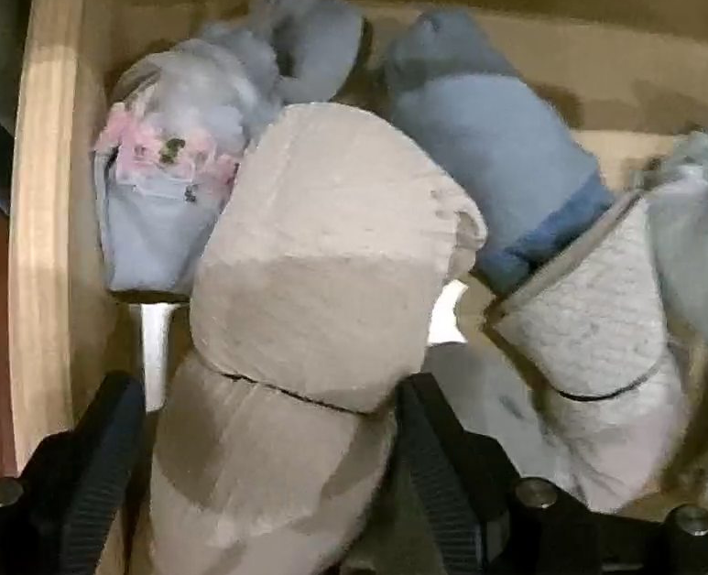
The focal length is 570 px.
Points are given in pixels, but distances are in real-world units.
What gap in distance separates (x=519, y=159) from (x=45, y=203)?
136 millimetres

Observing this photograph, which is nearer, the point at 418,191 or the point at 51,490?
the point at 51,490

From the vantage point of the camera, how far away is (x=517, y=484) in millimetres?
82

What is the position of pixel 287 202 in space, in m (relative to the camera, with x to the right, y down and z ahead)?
(-0.015, -0.019, 0.123)

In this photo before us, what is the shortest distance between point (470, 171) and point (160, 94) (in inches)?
3.79

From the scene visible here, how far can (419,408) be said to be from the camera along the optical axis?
107 mm

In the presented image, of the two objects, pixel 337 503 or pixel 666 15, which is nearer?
pixel 337 503

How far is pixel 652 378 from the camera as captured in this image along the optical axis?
0.169 metres

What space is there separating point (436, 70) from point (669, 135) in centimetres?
14.3

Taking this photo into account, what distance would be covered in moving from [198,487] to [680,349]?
165 mm

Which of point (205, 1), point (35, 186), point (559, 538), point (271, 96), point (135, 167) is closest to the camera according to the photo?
point (559, 538)

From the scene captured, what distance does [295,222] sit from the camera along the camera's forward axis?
12.3 centimetres

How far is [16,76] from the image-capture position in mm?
144

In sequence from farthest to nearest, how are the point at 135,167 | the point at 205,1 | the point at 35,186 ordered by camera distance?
the point at 205,1 → the point at 135,167 → the point at 35,186

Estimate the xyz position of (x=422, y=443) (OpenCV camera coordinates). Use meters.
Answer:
(0.013, 0.030, 0.104)

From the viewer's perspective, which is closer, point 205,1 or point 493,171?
point 493,171

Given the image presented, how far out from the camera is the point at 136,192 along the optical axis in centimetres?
13.7

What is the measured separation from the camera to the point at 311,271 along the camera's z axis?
0.401 ft

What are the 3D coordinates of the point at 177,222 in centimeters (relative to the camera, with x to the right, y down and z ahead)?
(-4.7, -1.7, 14.5)

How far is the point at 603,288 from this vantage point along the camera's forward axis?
0.165m

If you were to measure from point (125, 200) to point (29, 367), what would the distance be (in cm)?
5.2

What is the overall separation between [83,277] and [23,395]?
0.034 metres

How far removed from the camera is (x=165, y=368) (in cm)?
18.4
